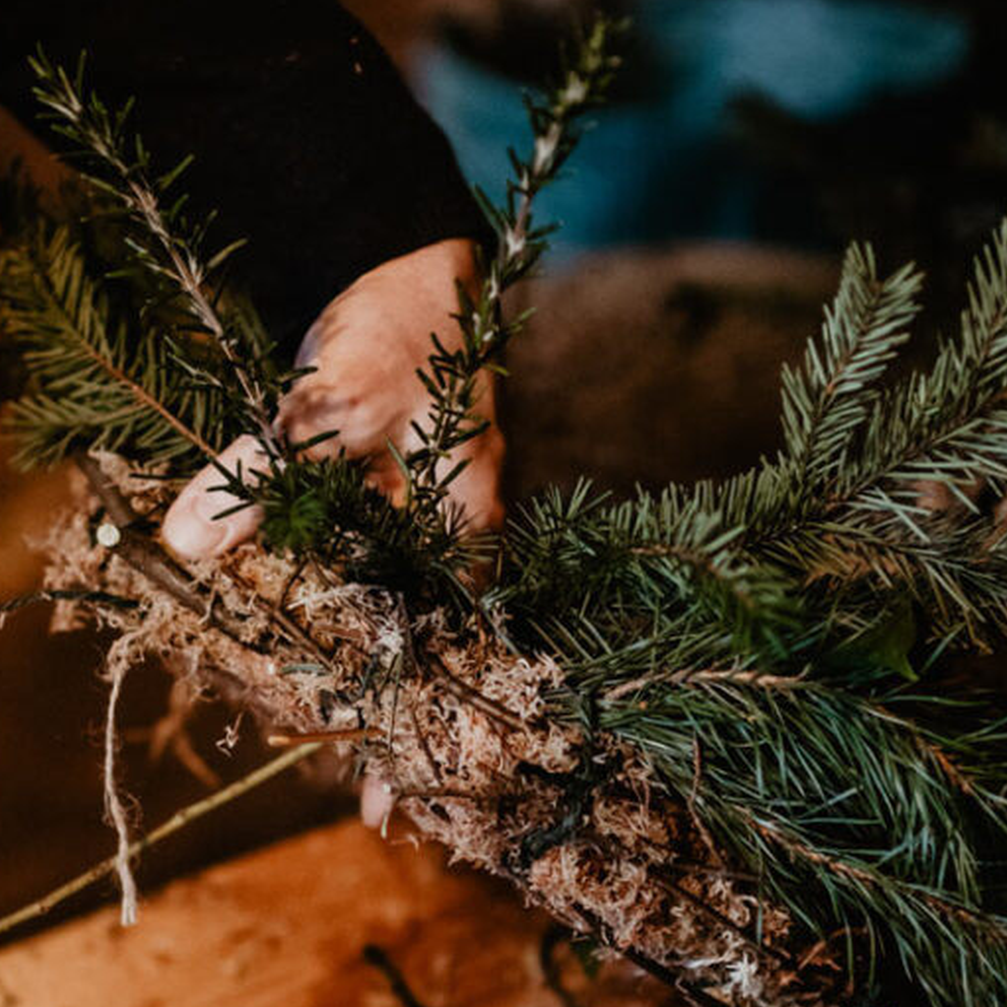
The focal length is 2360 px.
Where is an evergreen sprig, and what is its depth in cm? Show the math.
Pixel: (503, 265)
Endpoints: (420, 495), (604, 16)
Size in pixels = √((604 − 420)² + (495 − 16)²) = 513 px
Actual size ≈ 12.8 cm
Depth = focal length × actual size ÷ size in pixels = 2360 × 12.8 ÷ 513 = 58.9 cm
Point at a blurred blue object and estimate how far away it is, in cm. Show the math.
Pixel: (694, 105)
Endpoints: (462, 166), (964, 34)
Size in pixels = √((964 − 462)² + (166 − 34)²) = 519 px
Actual size ≈ 29.5 cm
Depth = focal length × actual size ÷ size in pixels = 2360 × 29.5 ÷ 519 = 134.1 cm
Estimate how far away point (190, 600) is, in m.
0.648
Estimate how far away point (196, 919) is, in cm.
91.4
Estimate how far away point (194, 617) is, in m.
0.647
